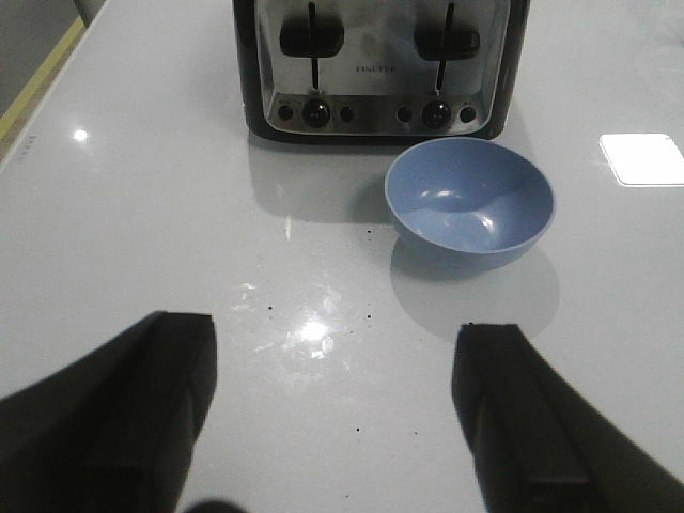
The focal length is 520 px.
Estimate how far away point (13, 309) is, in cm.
41.7
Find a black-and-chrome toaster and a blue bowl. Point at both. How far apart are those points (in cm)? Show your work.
Black-and-chrome toaster: pixel (338, 72), depth ≈ 48.1 cm
Blue bowl: pixel (471, 205), depth ≈ 47.8 cm
Offset across the image ≈ 17.3 cm
Depth offset = 48.1 - 47.8 = 0.3 cm
Straight-line distance = √(offset across the image² + depth offset²) = √(17.3² + 0.3²) = 17.3 cm
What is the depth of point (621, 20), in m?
0.722
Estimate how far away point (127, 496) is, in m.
0.072
